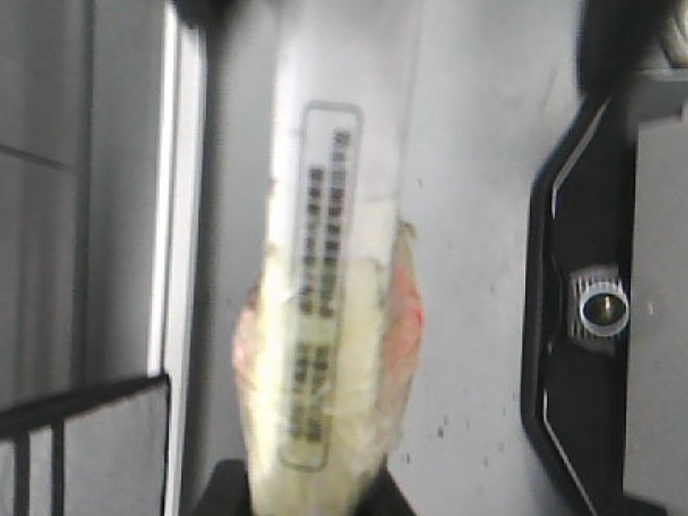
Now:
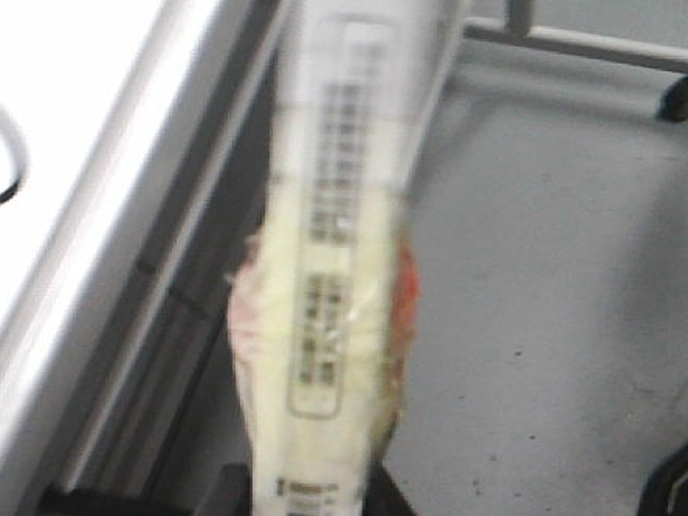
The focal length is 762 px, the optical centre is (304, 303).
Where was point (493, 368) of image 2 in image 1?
hidden
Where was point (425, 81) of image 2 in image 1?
moved
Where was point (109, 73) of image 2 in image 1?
out of view
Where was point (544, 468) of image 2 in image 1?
[437, 210]
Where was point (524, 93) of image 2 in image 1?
out of view
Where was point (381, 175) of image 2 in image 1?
moved
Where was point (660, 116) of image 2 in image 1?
out of view
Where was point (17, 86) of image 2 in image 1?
out of view
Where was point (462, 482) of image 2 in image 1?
hidden
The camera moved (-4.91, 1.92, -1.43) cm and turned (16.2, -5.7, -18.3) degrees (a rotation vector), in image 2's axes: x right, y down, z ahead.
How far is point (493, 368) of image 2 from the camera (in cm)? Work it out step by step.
Same point in image 1: hidden, so can't triangulate
Estimated depth ≈ 103.3 cm
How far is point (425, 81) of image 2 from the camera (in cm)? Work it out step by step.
Same point in image 1: it moved, so can't triangulate
Estimated depth ≈ 8.6 cm
